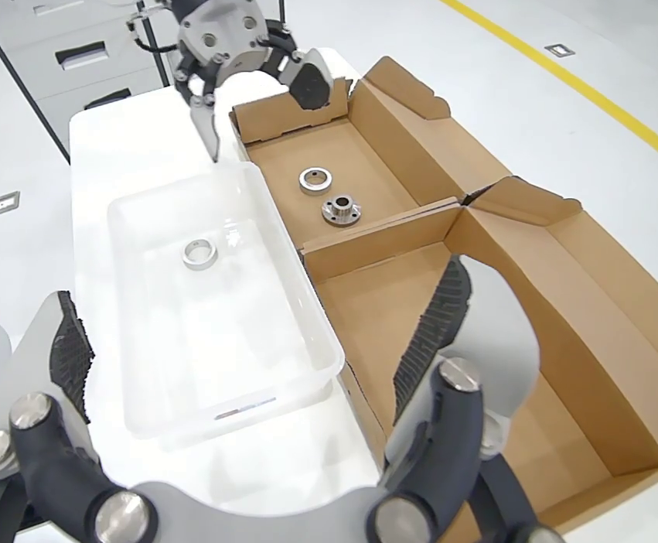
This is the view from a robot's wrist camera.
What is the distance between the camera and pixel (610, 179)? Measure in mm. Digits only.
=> 1600
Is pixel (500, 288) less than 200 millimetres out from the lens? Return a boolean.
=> true
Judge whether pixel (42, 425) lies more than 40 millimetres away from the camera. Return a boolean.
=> true
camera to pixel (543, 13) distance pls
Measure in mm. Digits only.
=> 2420
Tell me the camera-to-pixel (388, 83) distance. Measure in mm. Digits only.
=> 688
